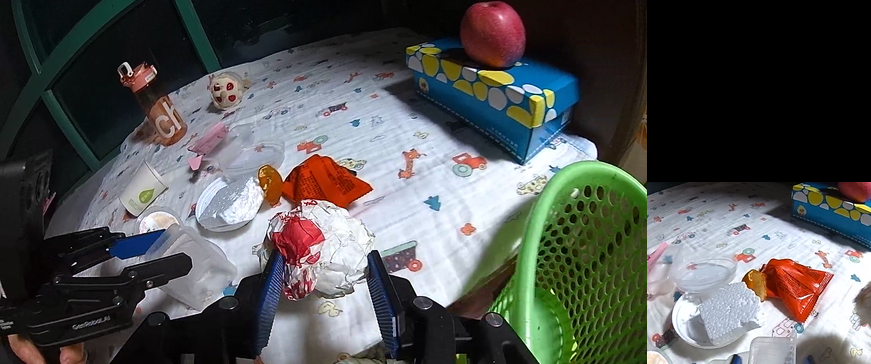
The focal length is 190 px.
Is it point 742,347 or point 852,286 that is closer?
point 742,347

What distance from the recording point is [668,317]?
221mm

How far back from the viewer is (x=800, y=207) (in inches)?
16.12

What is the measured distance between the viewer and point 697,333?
19.8 centimetres

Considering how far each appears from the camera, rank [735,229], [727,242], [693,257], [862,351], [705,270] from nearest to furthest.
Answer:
[862,351]
[705,270]
[693,257]
[727,242]
[735,229]

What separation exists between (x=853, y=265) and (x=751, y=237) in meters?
0.195

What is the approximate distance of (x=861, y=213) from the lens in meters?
0.317

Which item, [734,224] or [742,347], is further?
[734,224]

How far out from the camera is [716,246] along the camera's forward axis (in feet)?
1.103

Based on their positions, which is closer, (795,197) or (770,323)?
(770,323)

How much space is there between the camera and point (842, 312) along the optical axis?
227 mm

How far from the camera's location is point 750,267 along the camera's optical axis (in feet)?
0.965

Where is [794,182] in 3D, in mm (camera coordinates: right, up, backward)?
(133, 370, -681)

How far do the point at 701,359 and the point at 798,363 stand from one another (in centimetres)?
10.6

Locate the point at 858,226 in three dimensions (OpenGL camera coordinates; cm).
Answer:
(19.8, 10.5, -33.6)

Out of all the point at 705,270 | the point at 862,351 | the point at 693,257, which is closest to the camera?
the point at 862,351

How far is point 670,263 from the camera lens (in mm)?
301

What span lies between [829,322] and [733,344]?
0.120 metres

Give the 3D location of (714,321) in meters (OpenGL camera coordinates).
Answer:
(-0.044, -0.046, -0.176)

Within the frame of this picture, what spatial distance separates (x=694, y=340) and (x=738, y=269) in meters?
0.134

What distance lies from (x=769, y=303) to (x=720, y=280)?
3.02 inches

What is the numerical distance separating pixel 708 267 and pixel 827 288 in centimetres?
18.6

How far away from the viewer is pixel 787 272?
0.246m
